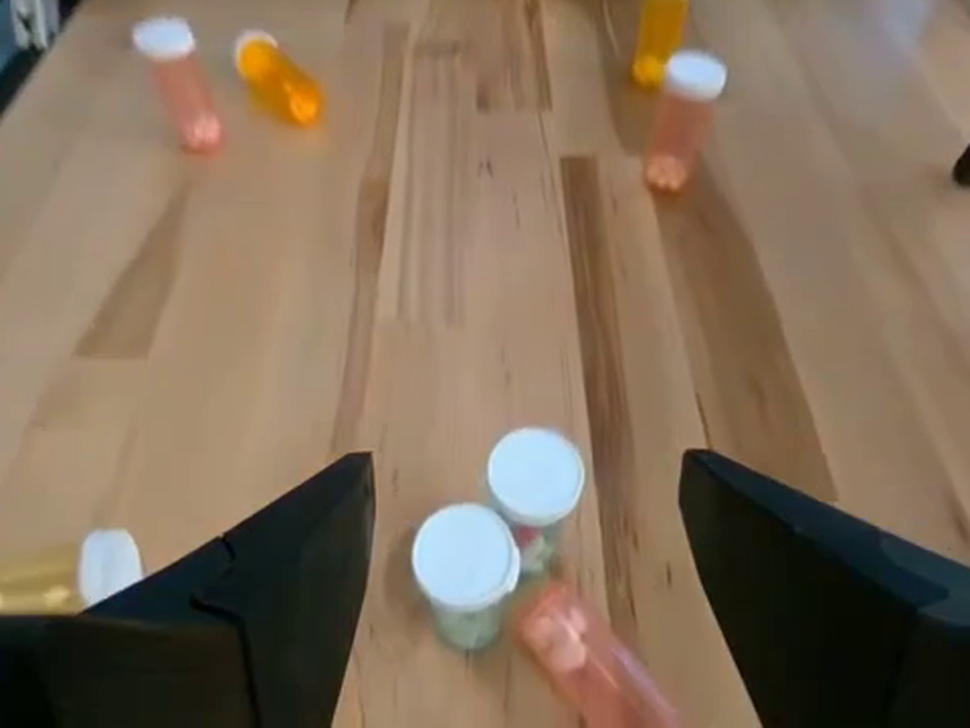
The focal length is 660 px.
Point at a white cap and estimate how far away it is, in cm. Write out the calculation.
Location: (536, 466)
Edge pixels: (535, 429), (535, 526)
Size in the image = 526 - 429 = 97 px
Actual size ~ 2.6 cm
Distance = focal length * actual size / size in the image = 660 * 2.6 / 97 = 17.7 cm
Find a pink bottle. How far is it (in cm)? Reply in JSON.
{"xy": [599, 676], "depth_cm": 20.1}
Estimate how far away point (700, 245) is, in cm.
31.0
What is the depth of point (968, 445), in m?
0.25
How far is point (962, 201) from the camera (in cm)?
32.7
